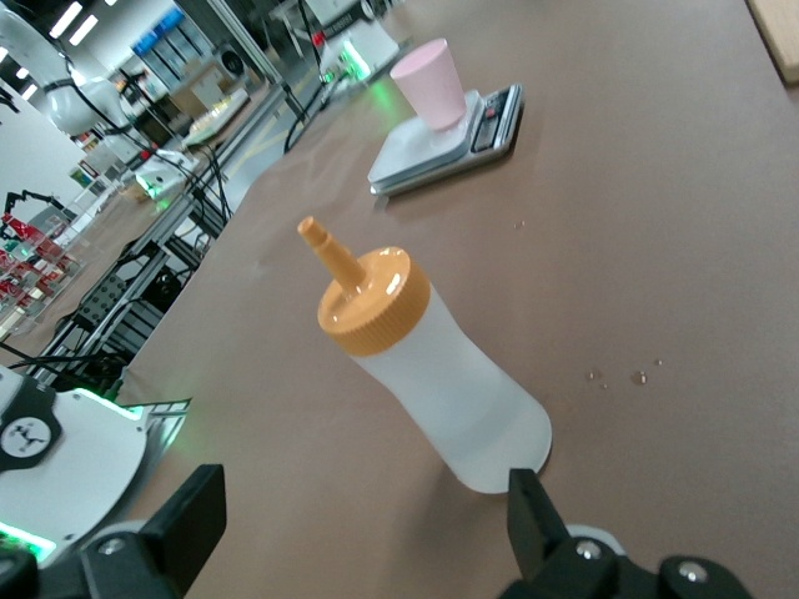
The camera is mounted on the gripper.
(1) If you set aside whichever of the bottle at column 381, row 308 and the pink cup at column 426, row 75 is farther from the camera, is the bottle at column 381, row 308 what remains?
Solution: yes
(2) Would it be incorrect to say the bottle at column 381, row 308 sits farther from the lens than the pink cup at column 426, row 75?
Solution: yes
